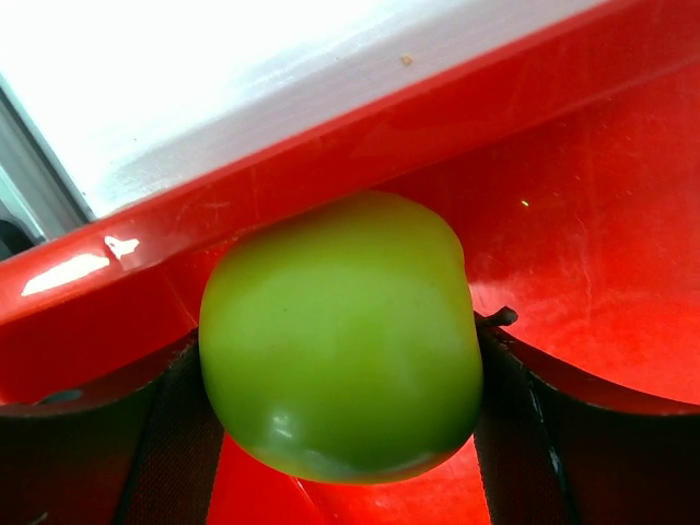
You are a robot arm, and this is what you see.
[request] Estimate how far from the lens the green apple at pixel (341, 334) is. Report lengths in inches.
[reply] 3.6
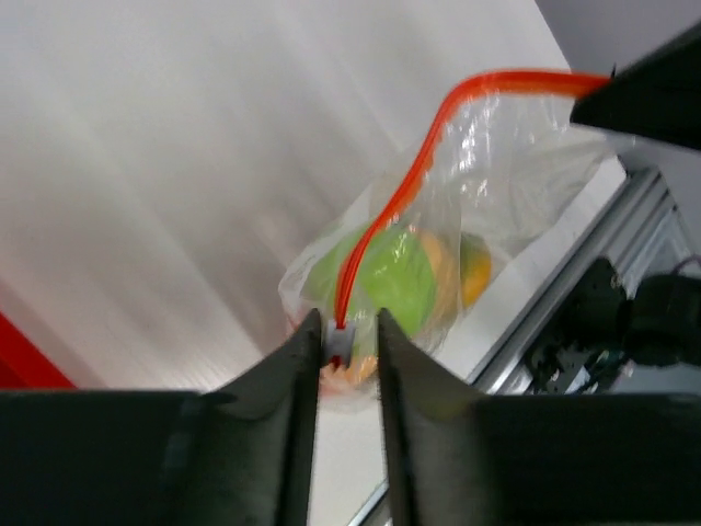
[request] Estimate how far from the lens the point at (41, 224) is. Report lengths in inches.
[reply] 11.1
